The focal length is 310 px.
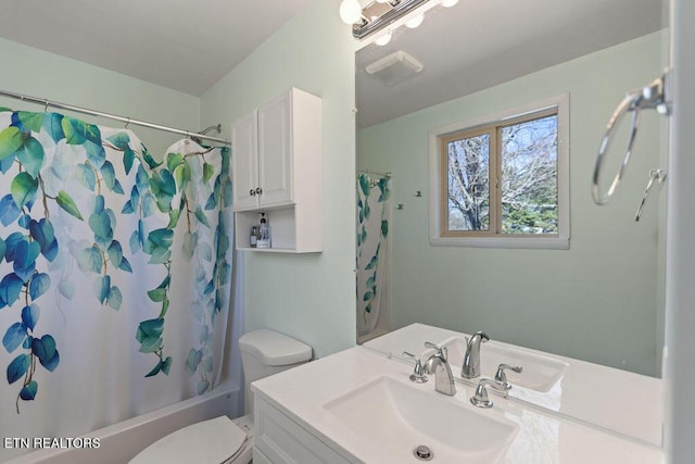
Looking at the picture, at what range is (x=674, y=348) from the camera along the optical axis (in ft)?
1.19

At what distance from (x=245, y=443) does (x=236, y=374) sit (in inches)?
27.2

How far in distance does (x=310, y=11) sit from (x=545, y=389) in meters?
1.71

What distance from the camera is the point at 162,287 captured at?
164 centimetres

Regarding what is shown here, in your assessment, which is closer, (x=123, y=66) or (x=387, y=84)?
(x=387, y=84)

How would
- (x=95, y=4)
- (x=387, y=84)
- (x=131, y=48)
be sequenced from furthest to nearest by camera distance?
(x=131, y=48) → (x=95, y=4) → (x=387, y=84)

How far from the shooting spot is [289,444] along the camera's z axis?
2.83 ft

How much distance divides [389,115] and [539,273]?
0.75 meters

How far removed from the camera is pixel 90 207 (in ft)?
4.73

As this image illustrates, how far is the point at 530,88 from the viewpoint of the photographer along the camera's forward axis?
0.86m

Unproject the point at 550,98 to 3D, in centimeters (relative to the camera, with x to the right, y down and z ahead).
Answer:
(53, -35, 82)

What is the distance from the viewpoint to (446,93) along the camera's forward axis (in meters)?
1.02

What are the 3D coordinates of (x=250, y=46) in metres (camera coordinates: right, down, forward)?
(-0.55, -1.04, 1.75)

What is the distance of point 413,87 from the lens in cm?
112

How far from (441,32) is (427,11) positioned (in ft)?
0.30

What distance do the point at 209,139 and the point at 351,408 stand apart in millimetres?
1643

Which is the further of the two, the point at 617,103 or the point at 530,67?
the point at 530,67

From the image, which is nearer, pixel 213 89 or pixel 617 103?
pixel 617 103

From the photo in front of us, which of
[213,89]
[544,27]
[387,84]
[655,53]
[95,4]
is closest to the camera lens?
[655,53]

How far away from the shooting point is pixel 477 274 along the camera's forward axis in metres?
0.96

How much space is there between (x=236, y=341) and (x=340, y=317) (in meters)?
1.04

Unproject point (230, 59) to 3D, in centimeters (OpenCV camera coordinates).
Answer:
(-71, -105, 189)

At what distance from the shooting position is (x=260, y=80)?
1.77 meters
